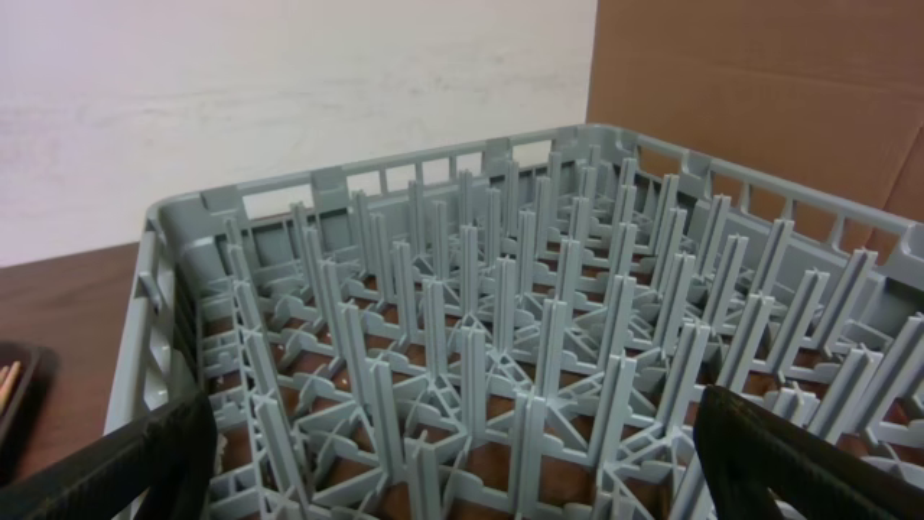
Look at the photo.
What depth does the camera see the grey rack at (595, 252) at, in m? 0.483 m or so.
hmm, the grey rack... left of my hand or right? Right, that's it.
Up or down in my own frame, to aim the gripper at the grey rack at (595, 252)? It's down.
